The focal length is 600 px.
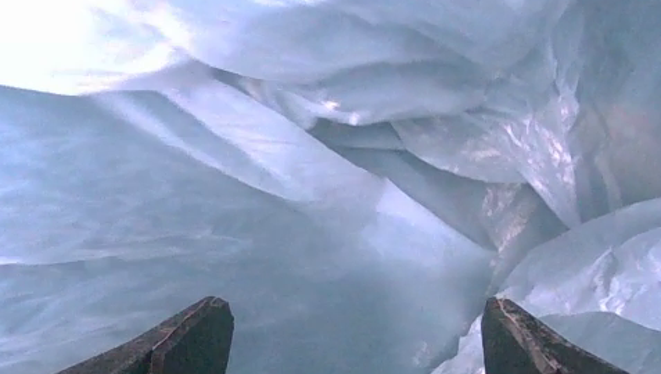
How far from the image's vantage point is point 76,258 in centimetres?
12.2

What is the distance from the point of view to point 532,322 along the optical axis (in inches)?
4.63

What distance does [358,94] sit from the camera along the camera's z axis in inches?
5.50

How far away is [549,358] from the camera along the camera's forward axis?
0.311 ft

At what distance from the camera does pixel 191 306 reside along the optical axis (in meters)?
0.138

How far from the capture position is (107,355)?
10.4 centimetres

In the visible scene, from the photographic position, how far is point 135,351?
105 mm

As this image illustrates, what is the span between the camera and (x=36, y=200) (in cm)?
11.2

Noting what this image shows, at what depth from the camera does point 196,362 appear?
12.4 cm
